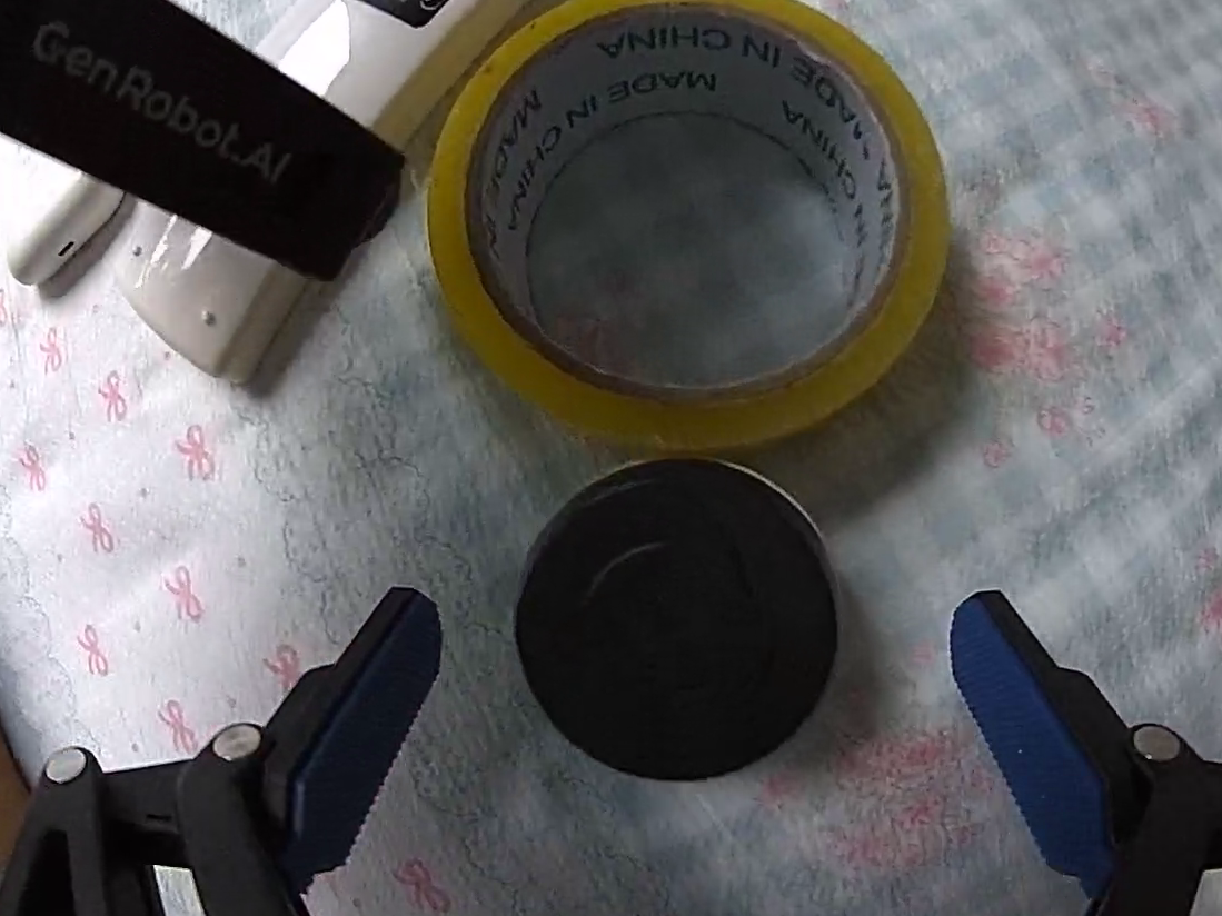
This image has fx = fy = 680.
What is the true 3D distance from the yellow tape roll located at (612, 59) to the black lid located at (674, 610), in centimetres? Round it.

11 cm

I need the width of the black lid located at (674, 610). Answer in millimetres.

49 mm

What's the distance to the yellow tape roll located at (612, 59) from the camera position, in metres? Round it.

0.13 m

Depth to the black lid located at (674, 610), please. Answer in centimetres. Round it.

10 cm

